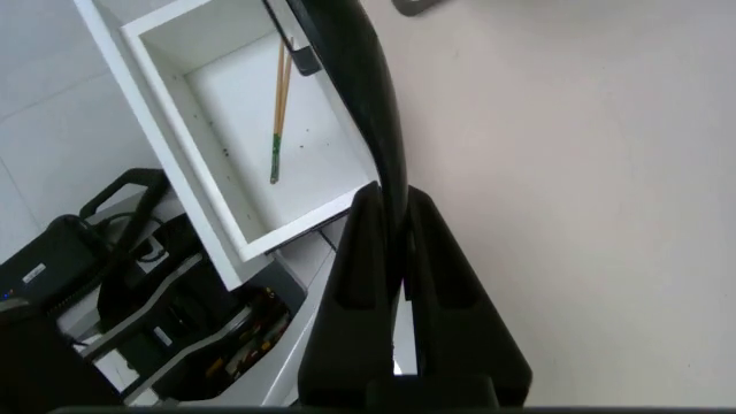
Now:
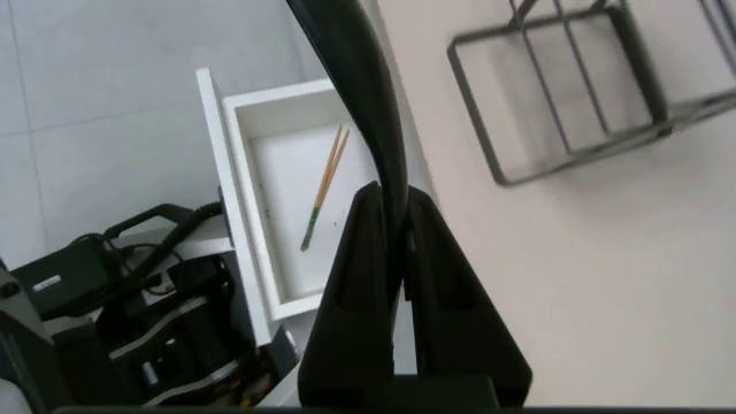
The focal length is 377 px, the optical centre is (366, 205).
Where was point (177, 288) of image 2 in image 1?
[168, 250]
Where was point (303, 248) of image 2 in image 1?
[272, 181]
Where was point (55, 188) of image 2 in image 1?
[31, 179]
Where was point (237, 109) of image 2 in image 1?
[144, 37]
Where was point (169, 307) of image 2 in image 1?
[167, 271]
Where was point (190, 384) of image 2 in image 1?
[208, 338]
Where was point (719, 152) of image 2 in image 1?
out of view
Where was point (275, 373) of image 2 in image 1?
[289, 311]
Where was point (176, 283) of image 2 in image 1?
[166, 246]
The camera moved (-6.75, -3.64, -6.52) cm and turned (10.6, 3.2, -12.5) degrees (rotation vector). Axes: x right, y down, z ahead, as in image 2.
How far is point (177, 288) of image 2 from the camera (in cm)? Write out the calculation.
Match in image 1: (168, 250)
Lens distortion: small
Without the rotation = (168, 250) rotated by (-10.6, -3.2, 12.5) degrees = (121, 275)
Disparity in x = 121 - 177 = -56 px
Pixels from centre = 121 - 366 = -245 px
Depth = (focal length * move right - pixels from centre * move ahead) / disparity = (377 * (-6.75) - (-245) * (-6.52)) / (-56) = (-2544.75 - 1597.4) / (-56) = -4142.15 / (-56) = 74.0 cm
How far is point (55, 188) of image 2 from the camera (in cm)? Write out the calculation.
Match in image 1: (31, 179)
Lens distortion: small
Without the rotation = (31, 179) rotated by (-10.6, -3.2, 12.5) degrees = (3, 172)
Disparity in x = 3 - 55 = -52 px
Pixels from centre = 3 - 366 = -363 px
Depth = (focal length * move right - pixels from centre * move ahead) / disparity = (377 * (-6.75) - (-363) * (-6.52)) / (-52) = (-2544.75 - 2366.76) / (-52) = -4911.51 / (-52) = 94.5 cm
